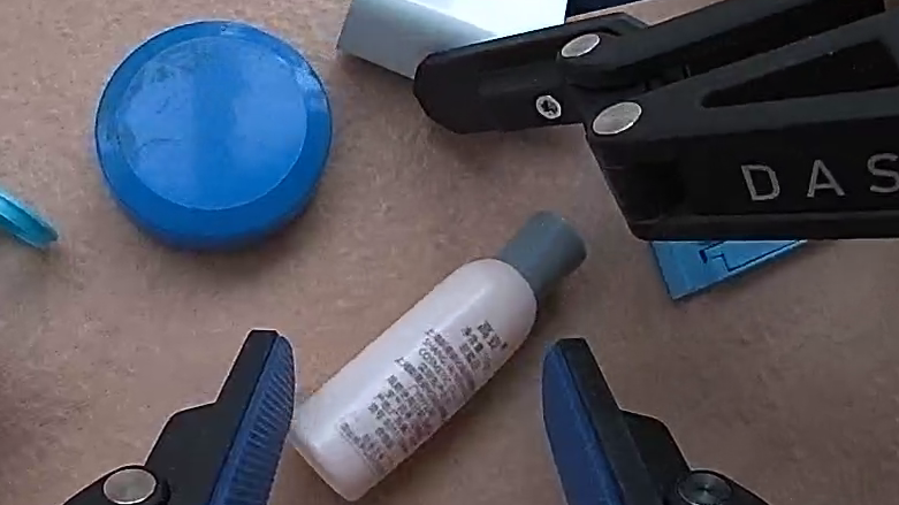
Tell me the distance from the viewpoint to the blue round lid at x=213, y=124. Report lengths in cm.
=> 14
For a 4.7 centimeters opening, is the small pale pink bottle at x=417, y=374 narrow enough? (yes/no)
=> yes
What is the depth value of the small pale pink bottle at x=417, y=374? Report lengths in cm.
=> 12
